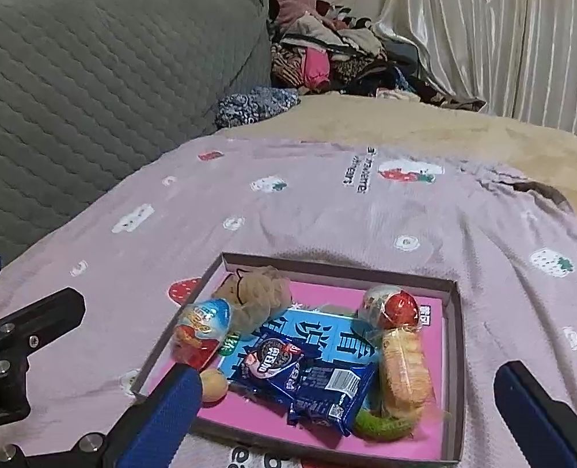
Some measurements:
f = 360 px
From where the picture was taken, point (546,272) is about 0.401 meters away.
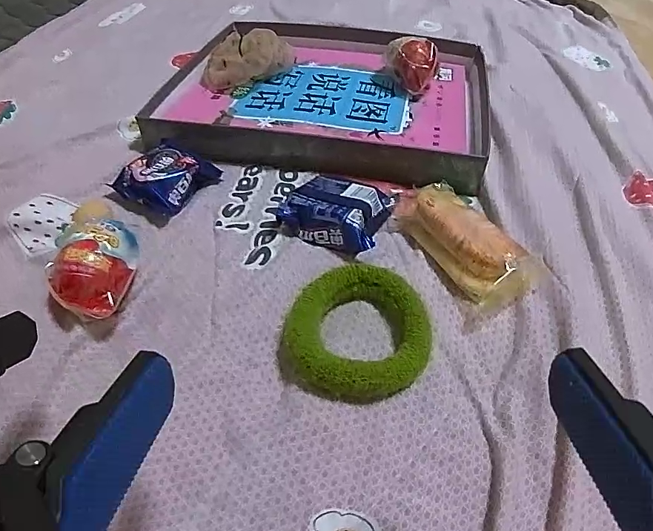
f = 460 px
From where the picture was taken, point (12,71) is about 0.478 meters away.
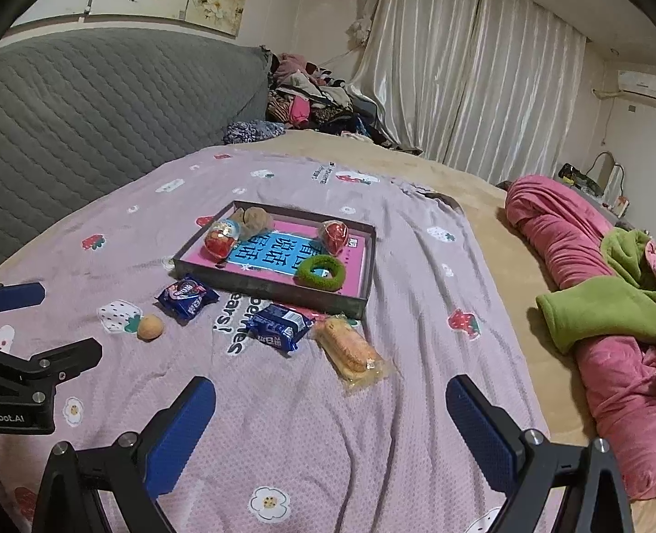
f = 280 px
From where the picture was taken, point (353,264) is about 0.481 meters away.
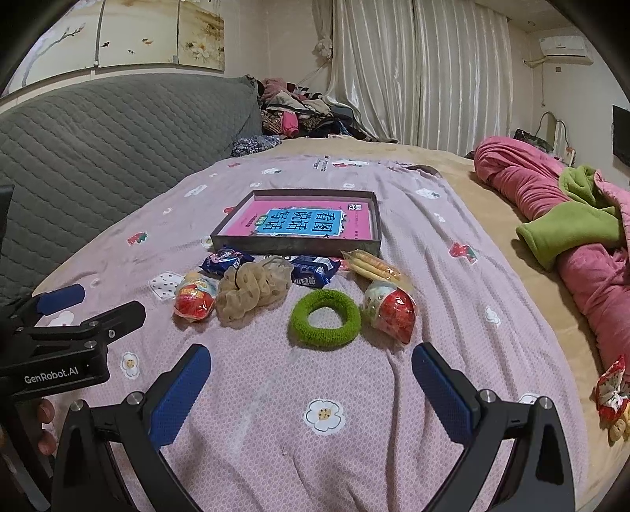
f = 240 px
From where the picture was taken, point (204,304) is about 0.265 meters away.
